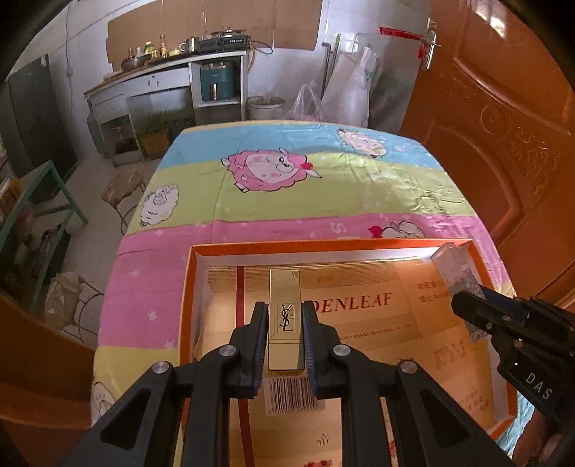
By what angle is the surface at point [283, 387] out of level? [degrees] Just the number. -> 4
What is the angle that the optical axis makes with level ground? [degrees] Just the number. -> 50
